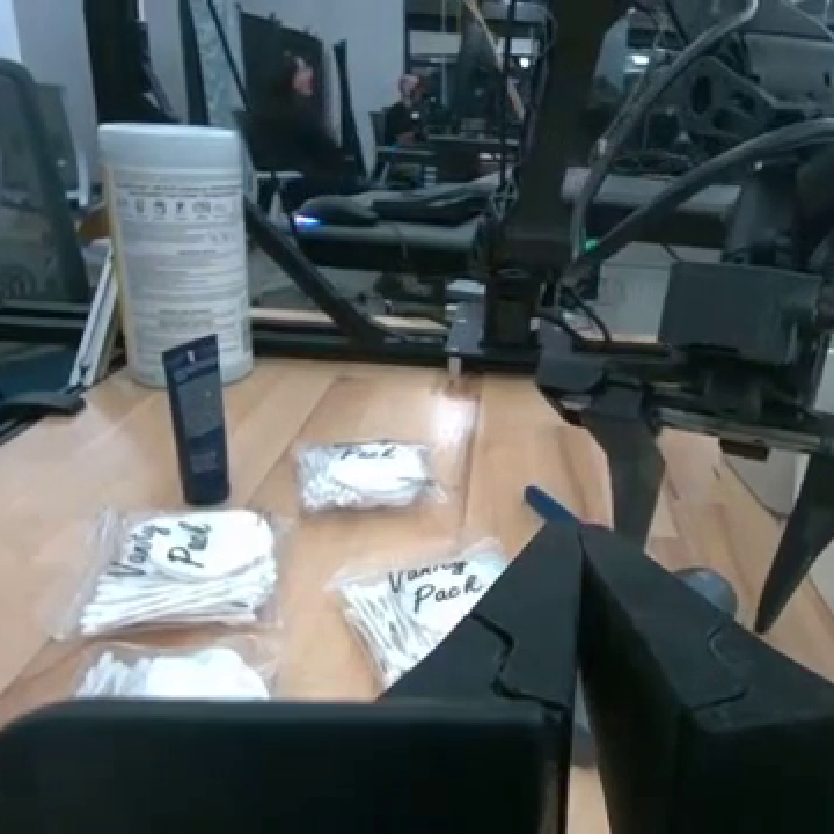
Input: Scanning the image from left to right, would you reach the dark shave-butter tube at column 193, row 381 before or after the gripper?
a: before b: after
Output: a
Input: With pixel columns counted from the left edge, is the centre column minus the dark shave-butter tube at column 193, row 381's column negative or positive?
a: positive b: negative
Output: a
